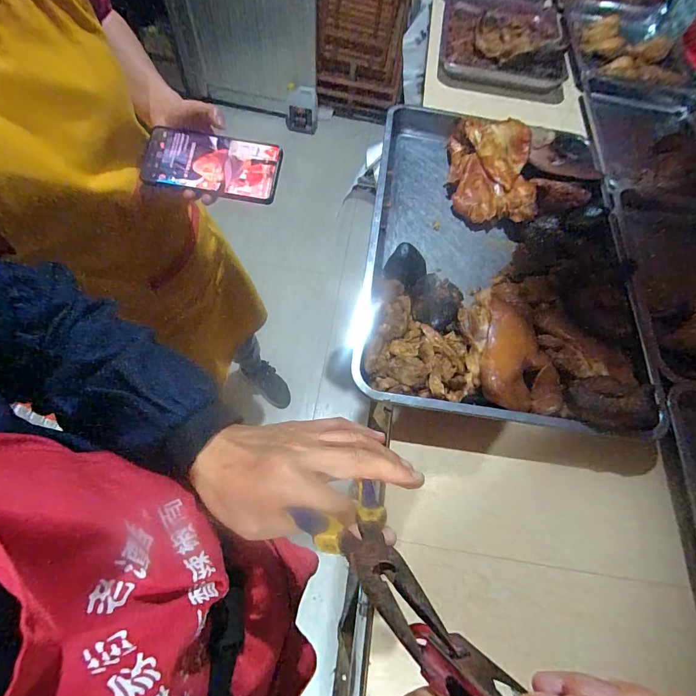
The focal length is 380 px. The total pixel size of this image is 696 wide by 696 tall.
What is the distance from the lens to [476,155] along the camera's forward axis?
0.664 m

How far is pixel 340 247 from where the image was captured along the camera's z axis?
6.101ft

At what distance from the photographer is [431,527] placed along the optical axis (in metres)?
0.420

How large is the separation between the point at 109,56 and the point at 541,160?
2.189 ft

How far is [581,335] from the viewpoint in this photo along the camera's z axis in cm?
49.9

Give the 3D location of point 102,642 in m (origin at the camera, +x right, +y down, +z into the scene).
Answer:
(-0.135, 0.162, 0.206)

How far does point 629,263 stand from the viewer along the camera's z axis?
54.3cm

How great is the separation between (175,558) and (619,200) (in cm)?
83.4

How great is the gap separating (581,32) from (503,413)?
3.640ft

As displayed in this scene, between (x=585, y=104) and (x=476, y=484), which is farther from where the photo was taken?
(x=585, y=104)

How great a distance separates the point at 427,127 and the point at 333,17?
5.518ft

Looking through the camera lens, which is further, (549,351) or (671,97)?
(671,97)

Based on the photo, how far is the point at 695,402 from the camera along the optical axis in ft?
1.654

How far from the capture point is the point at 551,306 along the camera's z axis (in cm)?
52.9

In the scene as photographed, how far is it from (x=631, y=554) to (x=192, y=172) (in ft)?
2.217

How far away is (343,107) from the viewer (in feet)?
7.145

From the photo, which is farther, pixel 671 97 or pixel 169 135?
pixel 671 97

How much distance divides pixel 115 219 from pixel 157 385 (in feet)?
0.868

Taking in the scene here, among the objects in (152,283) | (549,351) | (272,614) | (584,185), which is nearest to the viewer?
(272,614)

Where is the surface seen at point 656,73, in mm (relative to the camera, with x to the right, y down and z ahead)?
(725, -645, 896)

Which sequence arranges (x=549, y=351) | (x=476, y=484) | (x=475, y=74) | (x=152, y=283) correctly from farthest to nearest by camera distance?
(x=475, y=74) → (x=152, y=283) → (x=549, y=351) → (x=476, y=484)

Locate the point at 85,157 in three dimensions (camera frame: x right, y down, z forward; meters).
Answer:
(-0.278, -0.201, 0.404)

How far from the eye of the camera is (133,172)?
0.453m
